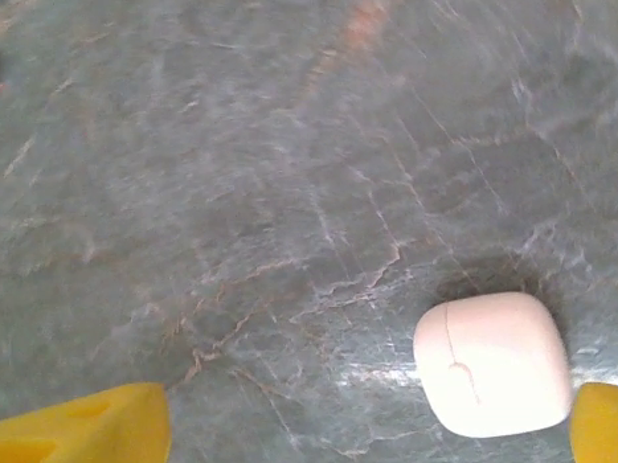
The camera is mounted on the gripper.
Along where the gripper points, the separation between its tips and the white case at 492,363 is five centimetres.
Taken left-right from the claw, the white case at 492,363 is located four centimetres right.
